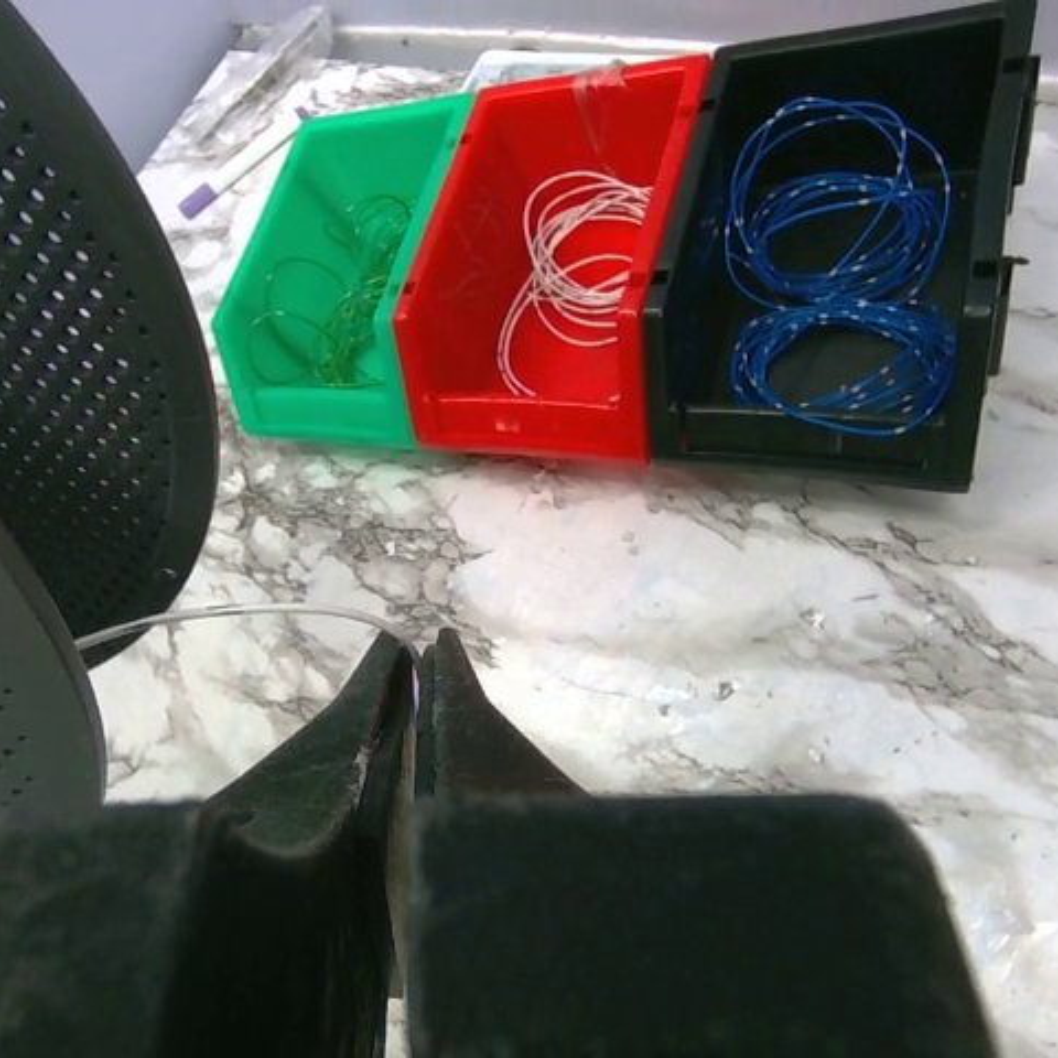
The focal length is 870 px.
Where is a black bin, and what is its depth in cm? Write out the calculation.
Pixel: (957, 71)
Edges: (676, 207), (1001, 250)
Apparent size = sqrt((1001 - 676)**2 + (250 - 207)**2) = 328 px
Actual size ~ 11.9 cm
Depth = focal length * actual size / apparent size = 870 * 11.9 / 328 = 31.6 cm
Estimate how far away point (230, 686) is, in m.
0.465
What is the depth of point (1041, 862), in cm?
27.8
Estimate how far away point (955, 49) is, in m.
0.332
